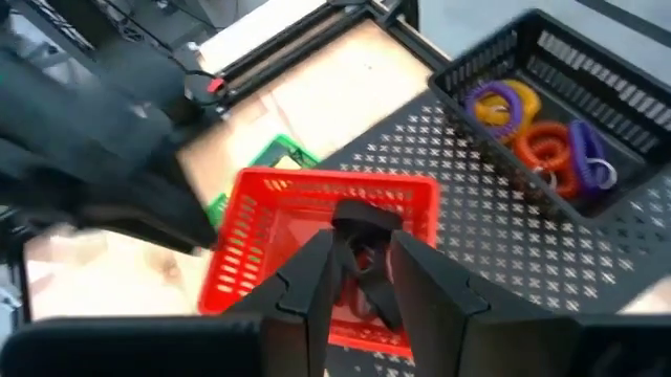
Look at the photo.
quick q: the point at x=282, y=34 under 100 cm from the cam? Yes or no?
yes
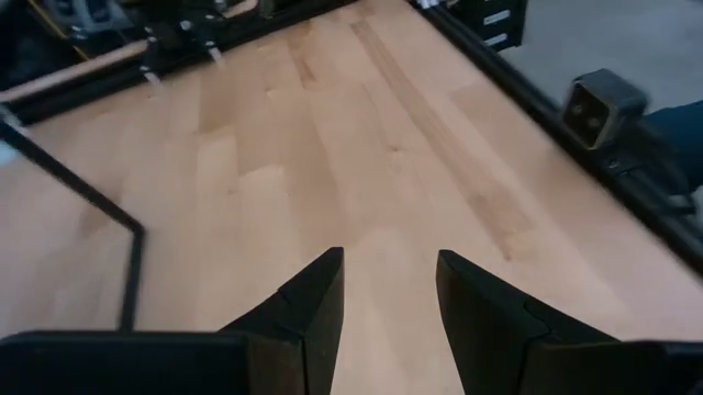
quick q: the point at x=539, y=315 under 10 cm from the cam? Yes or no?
yes
